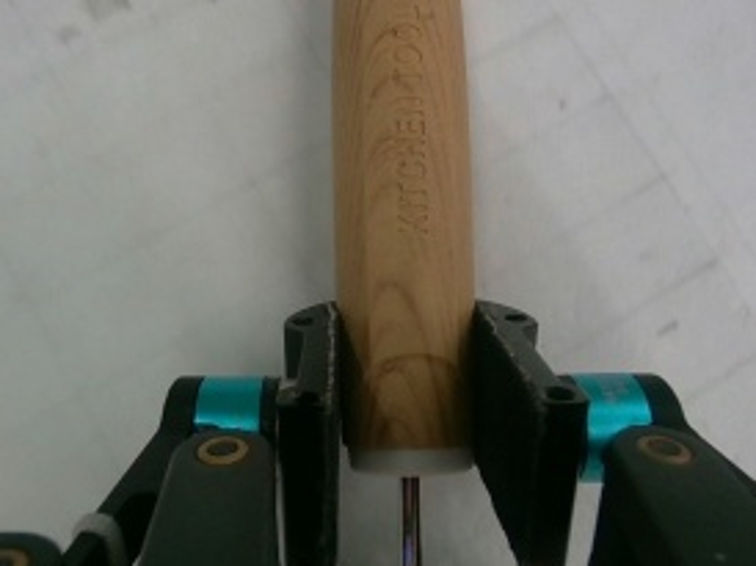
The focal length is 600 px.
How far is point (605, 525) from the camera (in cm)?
6.7
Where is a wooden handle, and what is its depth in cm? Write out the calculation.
Pixel: (401, 86)
Endpoints: (338, 238), (470, 235)
Apparent span = sqrt((470 - 338)^2 + (238 - 235)^2) = 132 px
Real span: about 2.0 cm
Distance from the camera = focal length * real span / apparent span = 600 * 2.0 / 132 = 9.1 cm
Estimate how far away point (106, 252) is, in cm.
11.4
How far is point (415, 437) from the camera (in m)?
0.083
